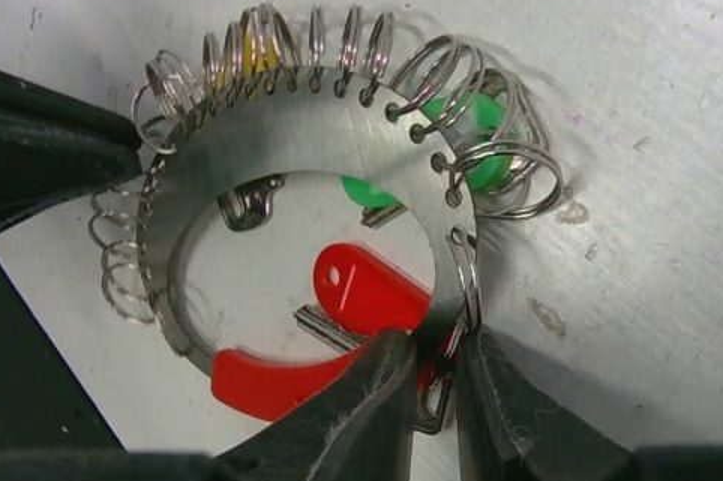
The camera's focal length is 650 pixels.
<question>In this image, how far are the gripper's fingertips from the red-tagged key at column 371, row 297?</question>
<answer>2.3 cm</answer>
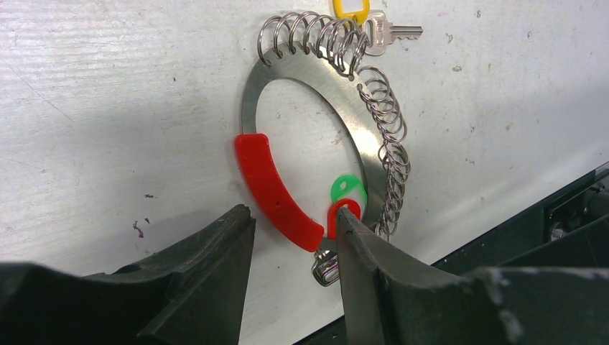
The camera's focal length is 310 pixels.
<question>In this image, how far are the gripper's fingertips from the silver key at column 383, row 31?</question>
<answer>12.5 cm</answer>
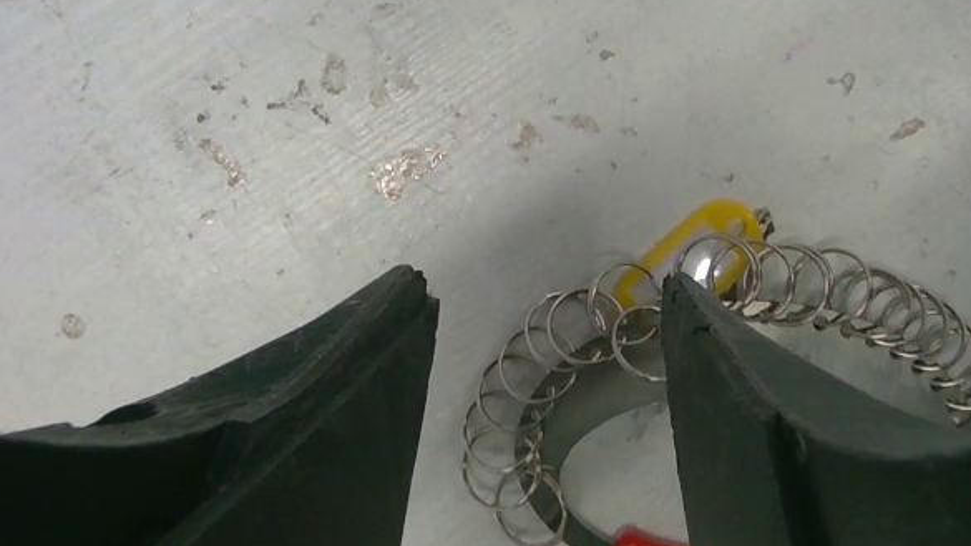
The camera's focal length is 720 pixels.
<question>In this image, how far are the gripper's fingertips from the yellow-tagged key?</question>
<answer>7.9 cm</answer>
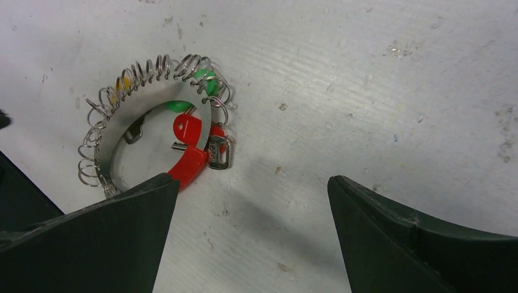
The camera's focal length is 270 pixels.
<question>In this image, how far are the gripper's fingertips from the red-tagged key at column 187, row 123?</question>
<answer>8.2 cm</answer>
